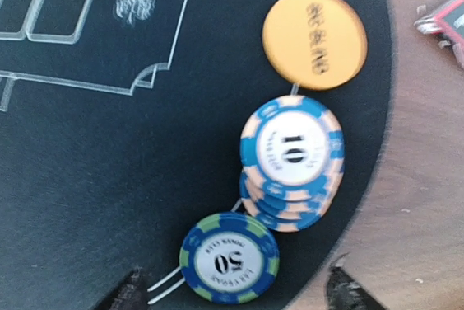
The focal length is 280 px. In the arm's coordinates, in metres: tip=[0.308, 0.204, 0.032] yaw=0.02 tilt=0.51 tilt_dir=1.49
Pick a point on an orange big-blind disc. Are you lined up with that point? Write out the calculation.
Orange big-blind disc: pixel (313, 35)
Spot straight below the gripper: (235, 273)
Offset right in the picture ≈ 0.038 m
Offset up in the picture ≈ 0.102 m
Picture right, in the arm's axes = (cos(yaw), sin(yaw)) = (cos(0.02), sin(0.02)) = (1.000, 0.020)
Picture up, in the arm's axes = (-sin(yaw), cos(yaw)) = (-0.020, 1.000)
Move = offset right × picture right + offset up × picture up = 0.038 × (1.000, 0.020) + 0.102 × (-0.020, 1.000) = (0.036, 0.103) m
Goal = tip + move = (0.308, 0.204) + (0.036, 0.103) = (0.344, 0.307) m
Distance to move = √(0.036² + 0.103²) = 0.109 m
Lined up (within 0.02 m)? 0.109 ≥ 0.02, so no
